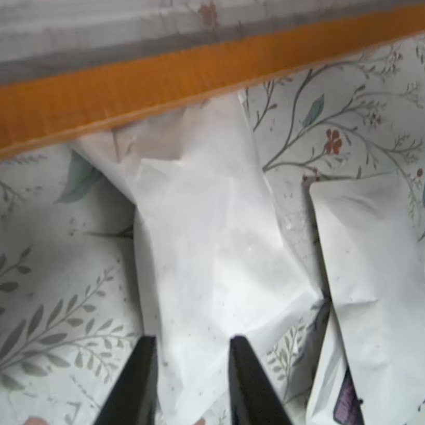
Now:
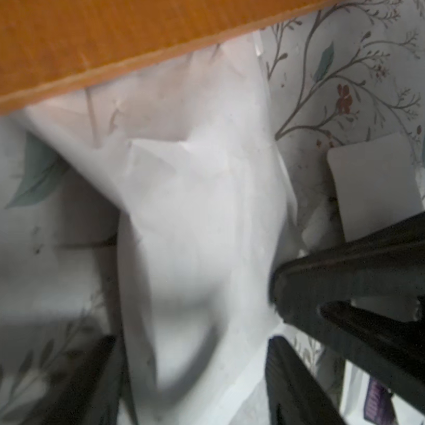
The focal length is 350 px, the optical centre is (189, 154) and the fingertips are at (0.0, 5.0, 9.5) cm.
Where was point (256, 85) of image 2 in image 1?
[239, 122]
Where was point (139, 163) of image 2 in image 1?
[145, 173]
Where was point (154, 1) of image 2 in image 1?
[156, 74]
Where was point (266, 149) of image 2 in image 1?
[249, 169]
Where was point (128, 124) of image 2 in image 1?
[139, 150]
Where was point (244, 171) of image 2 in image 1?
[228, 183]
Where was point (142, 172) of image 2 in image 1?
[147, 179]
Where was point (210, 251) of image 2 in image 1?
[197, 236]
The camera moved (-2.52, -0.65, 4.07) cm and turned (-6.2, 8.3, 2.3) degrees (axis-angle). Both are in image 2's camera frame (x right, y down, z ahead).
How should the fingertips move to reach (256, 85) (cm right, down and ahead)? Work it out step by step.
Match in image 1: (239, 122)
Lens distortion: small
Without the rotation = (239, 122) rotated by (6.2, -8.3, -2.3) degrees = (186, 83)
Disparity in x = 186 - 256 = -70 px
Pixels from centre = 186 - 189 = -3 px
Depth = (focal length * move right - pixels from centre * move ahead) / disparity = (350 * (-2.52) - (-3) * 4.07) / (-70) = (-882 - (-12.21)) / (-70) = -869.79 / (-70) = 12.4 cm
Right of the camera = (x - centre x) * depth / focal length = (256 - 189) * 12.4 / 350 = 2.4 cm
Down from the camera = (y - centre y) * depth / focal length = (85 - 154) * 12.4 / 350 = -2.4 cm
Offset = (right, down, depth) - fingertips = (2.4, -2.4, 12.4) - (0.0, 5.0, 9.5) = (2.4, -7.4, 2.9) cm
Between the fingers? no
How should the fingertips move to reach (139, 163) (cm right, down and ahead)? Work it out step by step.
Match in image 1: (145, 173)
Lens distortion: small
Without the rotation = (145, 173) rotated by (6.2, -8.3, -2.3) degrees = (92, 138)
Disparity in x = 92 - 139 = -47 px
Pixels from centre = 92 - 189 = -97 px
Depth = (focal length * move right - pixels from centre * move ahead) / disparity = (350 * (-2.52) - (-97) * 4.07) / (-47) = (-882 - (-394.79)) / (-47) = -487.21 / (-47) = 10.4 cm
Right of the camera = (x - centre x) * depth / focal length = (139 - 189) * 10.4 / 350 = -1.5 cm
Down from the camera = (y - centre y) * depth / focal length = (163 - 154) * 10.4 / 350 = 0.3 cm
Offset = (right, down, depth) - fingertips = (-1.5, 0.3, 10.4) - (0.0, 5.0, 9.5) = (-1.5, -4.7, 0.9) cm
Between the fingers? no
